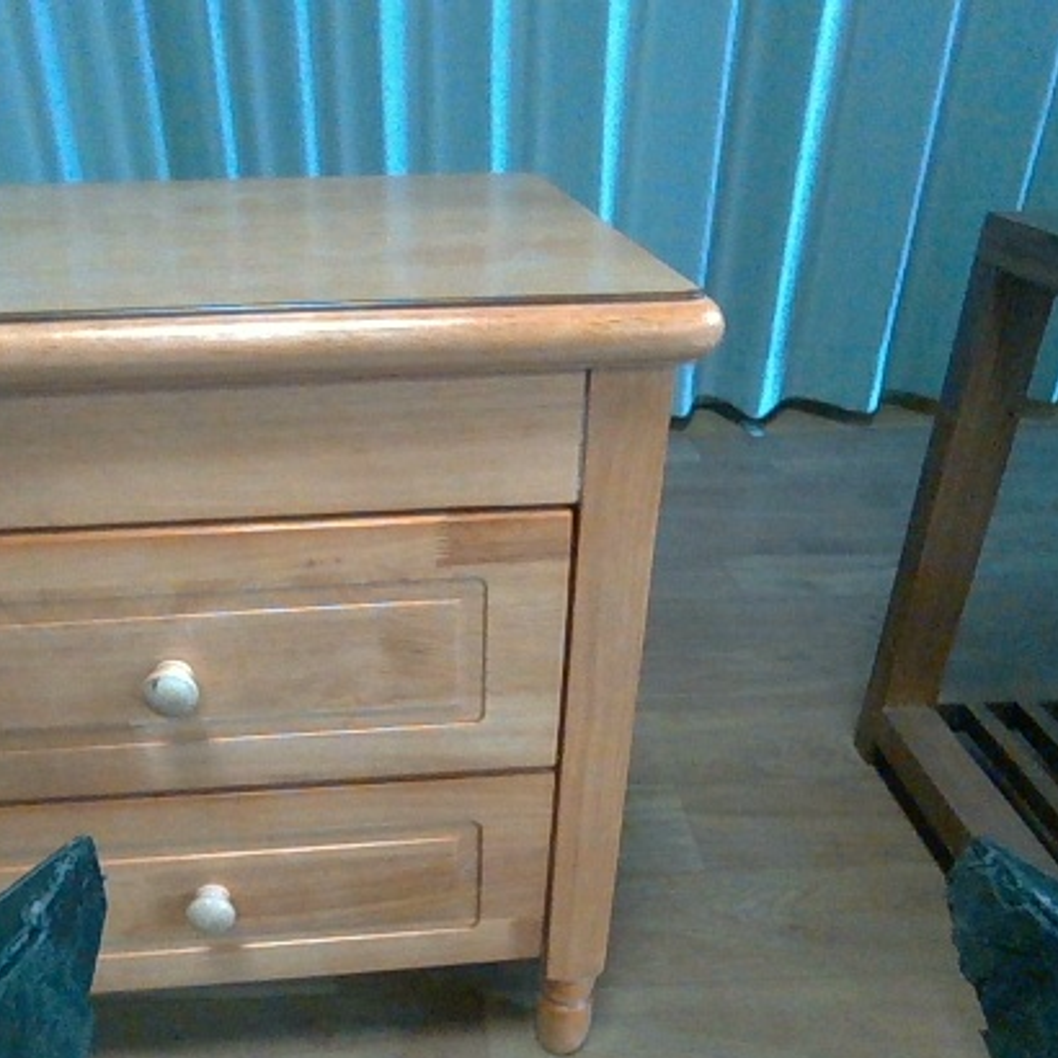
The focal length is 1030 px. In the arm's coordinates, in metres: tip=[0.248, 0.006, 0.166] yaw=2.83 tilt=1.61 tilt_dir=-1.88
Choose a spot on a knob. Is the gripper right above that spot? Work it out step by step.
Knob: at (169, 690)
Where the gripper would land: below the picture
Error right in the picture ~ -0.130 m
Error up in the picture ~ 0.316 m
Picture right, in the arm's axes = (cos(yaw), sin(yaw)) = (cos(2.83), sin(2.83)) = (-0.952, 0.307)
Picture up, in the arm's axes = (-sin(yaw), cos(yaw)) = (-0.307, -0.952)
Move = error right * picture right + error up * picture up = -0.130 * (-0.952, 0.307) + 0.316 * (-0.307, -0.952) = (0.027, -0.341) m
Goal = tip + move = (0.248, 0.006) + (0.027, -0.341) = (0.275, -0.335) m
Length of the move = sqrt(0.027**2 + (-0.341)**2) = 0.342 m
Lined up (within 0.02 m)? 0.342 >= 0.02, so no
